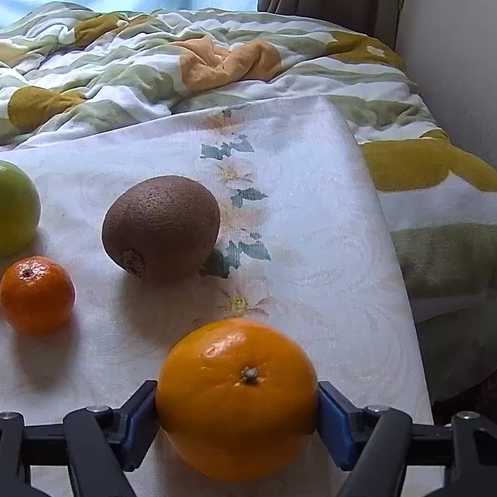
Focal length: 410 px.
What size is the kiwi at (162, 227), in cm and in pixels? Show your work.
Physical size: about 5.4 cm
Edge pixels: (129, 273), (197, 182)
Size in the image = sqrt((197 - 129)^2 + (273 - 182)^2) = 114 px
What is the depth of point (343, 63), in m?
0.735
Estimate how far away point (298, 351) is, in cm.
12.5
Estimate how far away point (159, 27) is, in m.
0.811
